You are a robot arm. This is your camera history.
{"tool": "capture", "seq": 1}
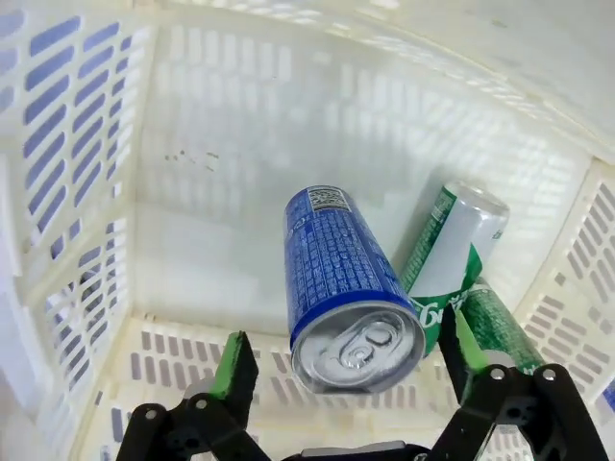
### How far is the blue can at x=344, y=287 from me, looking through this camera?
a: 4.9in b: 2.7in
a

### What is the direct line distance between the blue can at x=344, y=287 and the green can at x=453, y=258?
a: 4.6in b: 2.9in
a

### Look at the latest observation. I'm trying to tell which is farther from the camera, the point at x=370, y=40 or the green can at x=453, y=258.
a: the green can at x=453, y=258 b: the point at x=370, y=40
a

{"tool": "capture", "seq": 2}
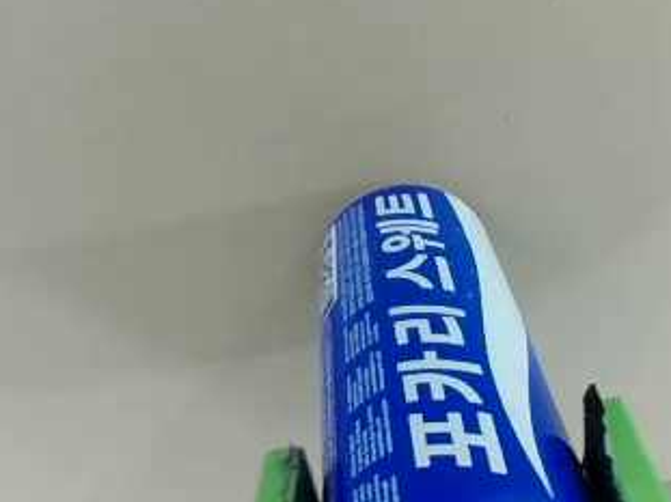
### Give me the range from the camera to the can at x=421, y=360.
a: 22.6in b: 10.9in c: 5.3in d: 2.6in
c

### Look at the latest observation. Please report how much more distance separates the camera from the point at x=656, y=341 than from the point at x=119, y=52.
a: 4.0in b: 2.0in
b

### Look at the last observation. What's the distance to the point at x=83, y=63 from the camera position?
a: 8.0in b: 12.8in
a

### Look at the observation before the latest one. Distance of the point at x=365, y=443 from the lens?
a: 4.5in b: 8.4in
b

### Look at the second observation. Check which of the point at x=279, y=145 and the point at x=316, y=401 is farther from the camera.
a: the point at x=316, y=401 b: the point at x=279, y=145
a

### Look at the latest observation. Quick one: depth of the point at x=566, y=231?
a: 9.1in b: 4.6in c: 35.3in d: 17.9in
a

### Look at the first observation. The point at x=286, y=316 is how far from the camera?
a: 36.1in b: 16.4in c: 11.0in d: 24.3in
c

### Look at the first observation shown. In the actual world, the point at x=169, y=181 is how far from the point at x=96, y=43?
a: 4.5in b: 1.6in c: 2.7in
a

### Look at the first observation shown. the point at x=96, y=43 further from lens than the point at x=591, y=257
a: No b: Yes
a

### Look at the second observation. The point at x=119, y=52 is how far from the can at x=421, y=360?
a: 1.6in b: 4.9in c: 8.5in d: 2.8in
b

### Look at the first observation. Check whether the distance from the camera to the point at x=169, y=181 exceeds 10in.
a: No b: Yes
a

